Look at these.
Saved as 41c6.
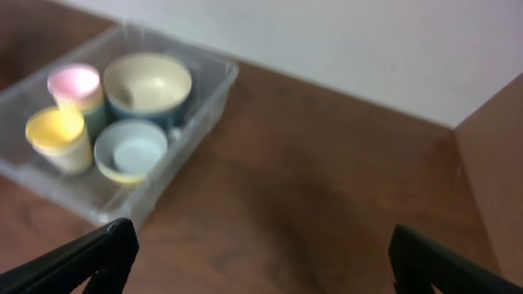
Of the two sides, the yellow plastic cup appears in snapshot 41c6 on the left.
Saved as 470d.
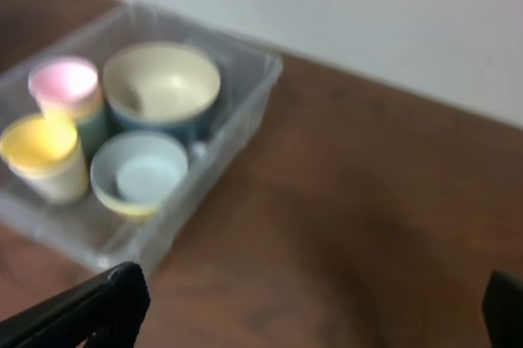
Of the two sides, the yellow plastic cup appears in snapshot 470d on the left.
